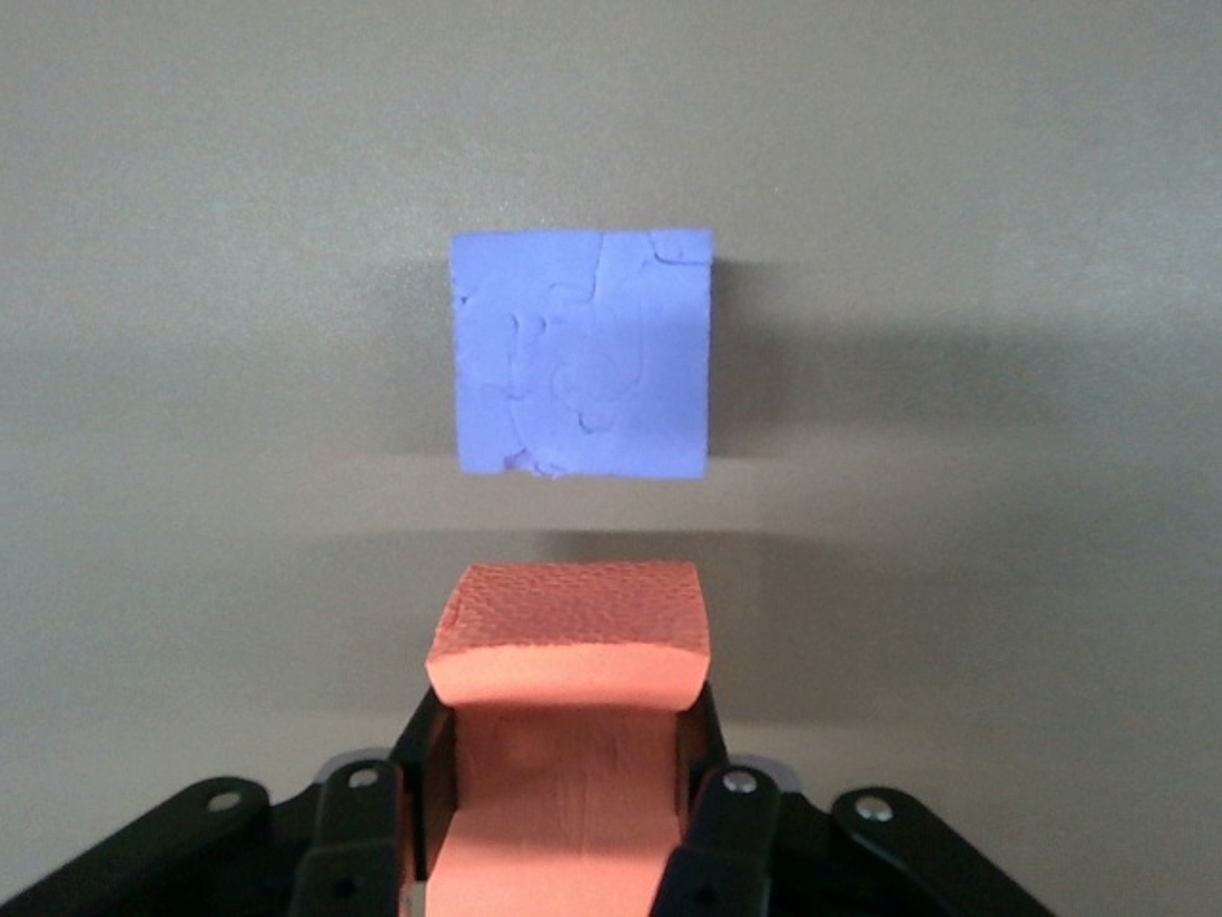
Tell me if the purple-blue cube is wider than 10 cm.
no

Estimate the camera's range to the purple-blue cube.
approx. 17.5 cm

